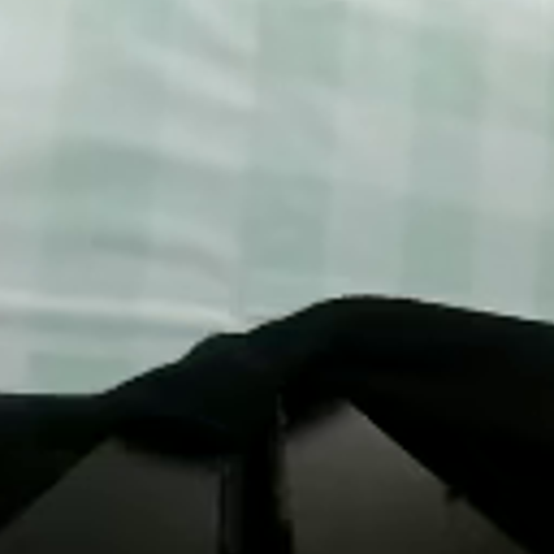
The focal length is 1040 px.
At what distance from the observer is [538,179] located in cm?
47.3

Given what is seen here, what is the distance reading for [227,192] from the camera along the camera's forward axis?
0.395 meters

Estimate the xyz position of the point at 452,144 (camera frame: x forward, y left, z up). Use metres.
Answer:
(0.449, -0.076, 0.057)

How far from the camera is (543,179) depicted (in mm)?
474

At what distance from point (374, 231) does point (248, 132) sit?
2.70 inches

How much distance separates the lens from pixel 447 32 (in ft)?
1.477

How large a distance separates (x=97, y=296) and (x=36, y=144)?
0.057m

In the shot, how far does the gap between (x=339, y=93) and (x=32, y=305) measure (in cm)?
15.3

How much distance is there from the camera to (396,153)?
434 millimetres

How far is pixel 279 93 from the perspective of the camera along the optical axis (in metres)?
0.408

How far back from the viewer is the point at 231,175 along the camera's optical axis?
0.396 metres

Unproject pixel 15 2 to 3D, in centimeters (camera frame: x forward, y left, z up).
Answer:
(35.8, 9.1, 9.6)

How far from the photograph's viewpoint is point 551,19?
480mm

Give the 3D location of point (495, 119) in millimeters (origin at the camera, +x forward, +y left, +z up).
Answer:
(462, -97, 70)

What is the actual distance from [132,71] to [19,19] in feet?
0.145

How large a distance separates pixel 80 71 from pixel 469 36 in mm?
182

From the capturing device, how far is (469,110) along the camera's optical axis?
1.492ft

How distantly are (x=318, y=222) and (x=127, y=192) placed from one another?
0.266 ft
